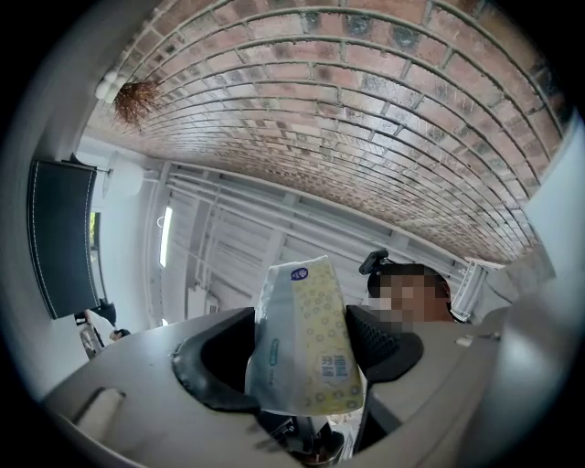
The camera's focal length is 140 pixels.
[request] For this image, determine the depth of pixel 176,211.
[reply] About 2.49 metres.
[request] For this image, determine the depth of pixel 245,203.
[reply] About 1.80 metres.
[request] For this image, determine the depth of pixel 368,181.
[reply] About 0.66 metres.
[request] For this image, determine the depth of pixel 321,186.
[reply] About 1.09 metres.
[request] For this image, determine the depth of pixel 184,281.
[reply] About 2.22 metres.
